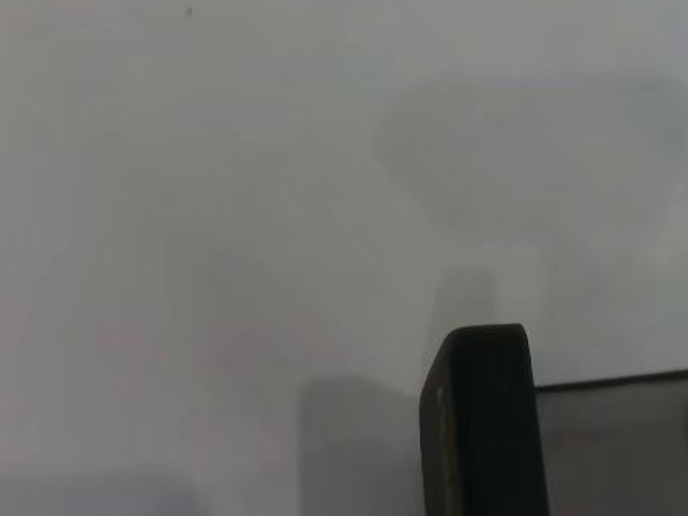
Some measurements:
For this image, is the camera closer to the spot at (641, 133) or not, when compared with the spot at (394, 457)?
no
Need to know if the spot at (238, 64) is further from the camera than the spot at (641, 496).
yes
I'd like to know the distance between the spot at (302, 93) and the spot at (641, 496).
As the crow flies, the spot at (302, 93) to the spot at (641, 496) is 16.7 centimeters.
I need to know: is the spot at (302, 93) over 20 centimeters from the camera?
yes
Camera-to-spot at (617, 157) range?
From the viewpoint of this photo, the spot at (617, 157) is 32.1 centimeters away.
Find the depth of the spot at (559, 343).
The camera's distance to the spot at (559, 343) comes out to 29.2 centimeters.
